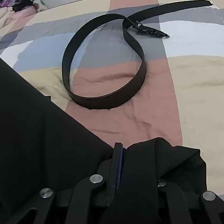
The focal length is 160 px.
the black belt seen at 104,53 depth value - 33.7 cm
the surface at 175,45/the surface at 91,129 closer to camera - the surface at 91,129
foreground pick, the surface at 34,11 vs the bed cover seen at 222,98 - the bed cover seen at 222,98
distance from camera to the surface at 217,114 - 19.1 cm
distance camera to the surface at 67,26 - 48.9 cm
the surface at 77,80 camera range - 30.6 cm
depth reading for the surface at 201,76 - 23.4 cm
